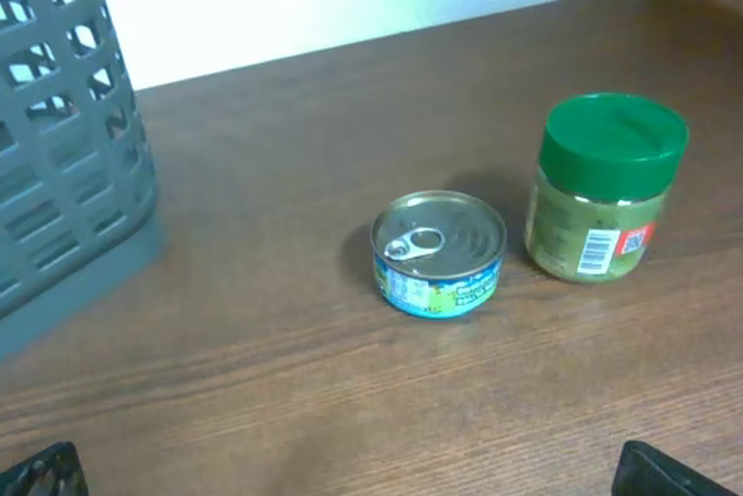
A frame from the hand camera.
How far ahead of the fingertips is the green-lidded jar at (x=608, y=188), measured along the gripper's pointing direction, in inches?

6.7in

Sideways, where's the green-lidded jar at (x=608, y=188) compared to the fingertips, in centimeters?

right 12.2cm

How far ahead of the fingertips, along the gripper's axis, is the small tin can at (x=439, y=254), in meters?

0.188m

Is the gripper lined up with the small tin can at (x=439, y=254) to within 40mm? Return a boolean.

false

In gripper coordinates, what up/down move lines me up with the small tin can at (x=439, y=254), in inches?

down 1.2in

